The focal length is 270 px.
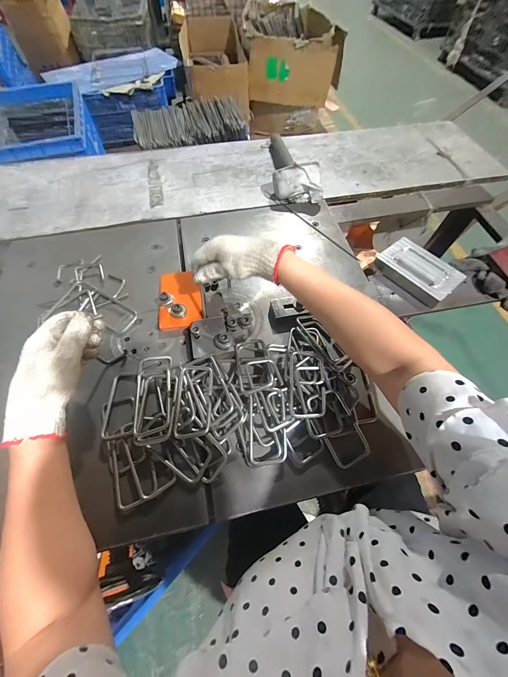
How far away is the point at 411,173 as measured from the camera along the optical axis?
0.74 m

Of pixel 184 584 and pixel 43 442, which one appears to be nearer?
pixel 43 442

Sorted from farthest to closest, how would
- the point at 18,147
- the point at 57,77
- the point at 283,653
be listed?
the point at 57,77
the point at 18,147
the point at 283,653

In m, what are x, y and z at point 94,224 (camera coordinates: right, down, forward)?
(-0.361, -0.257, 0.599)

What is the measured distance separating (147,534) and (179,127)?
1.75 meters

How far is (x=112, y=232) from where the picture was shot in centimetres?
58.5

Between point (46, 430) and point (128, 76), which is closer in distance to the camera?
point (46, 430)

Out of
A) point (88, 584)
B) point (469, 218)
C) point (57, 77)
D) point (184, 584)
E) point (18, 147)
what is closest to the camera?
point (88, 584)

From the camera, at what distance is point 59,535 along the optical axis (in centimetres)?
28.8

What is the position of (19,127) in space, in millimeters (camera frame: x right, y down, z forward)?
(-1329, -1194, 1501)

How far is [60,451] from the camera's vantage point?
0.32 m

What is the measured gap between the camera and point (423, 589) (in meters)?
0.21

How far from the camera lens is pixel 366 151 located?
803 millimetres

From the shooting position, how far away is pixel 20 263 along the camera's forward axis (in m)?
0.54

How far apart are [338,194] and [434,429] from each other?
657 mm

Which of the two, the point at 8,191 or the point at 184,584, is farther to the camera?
the point at 184,584

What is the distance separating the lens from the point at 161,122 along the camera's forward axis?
141.9 centimetres

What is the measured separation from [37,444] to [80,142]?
60.16 inches

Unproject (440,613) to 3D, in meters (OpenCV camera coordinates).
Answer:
(0.137, 0.202, 0.194)

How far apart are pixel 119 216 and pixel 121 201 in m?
0.06

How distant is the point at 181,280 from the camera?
20.00 inches

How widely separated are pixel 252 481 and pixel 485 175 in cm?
98.9

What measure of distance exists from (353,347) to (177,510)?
0.31 m
